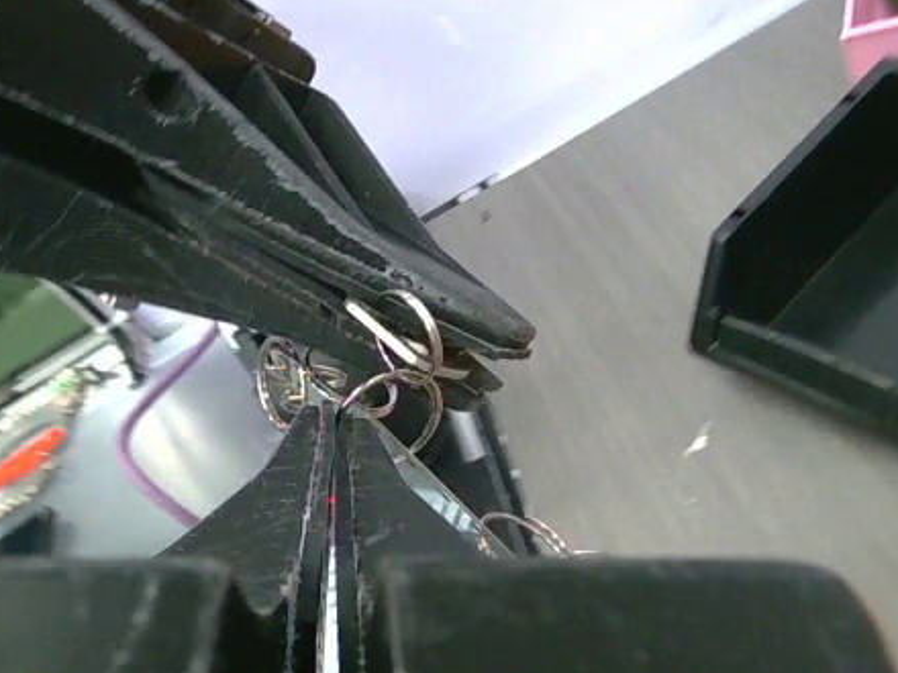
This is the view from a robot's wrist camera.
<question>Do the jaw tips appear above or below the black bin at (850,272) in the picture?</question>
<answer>Below</answer>
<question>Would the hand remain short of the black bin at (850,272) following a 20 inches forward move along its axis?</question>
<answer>Nope</answer>
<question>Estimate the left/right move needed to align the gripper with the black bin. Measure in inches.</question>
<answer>Right: 10.9 inches</answer>
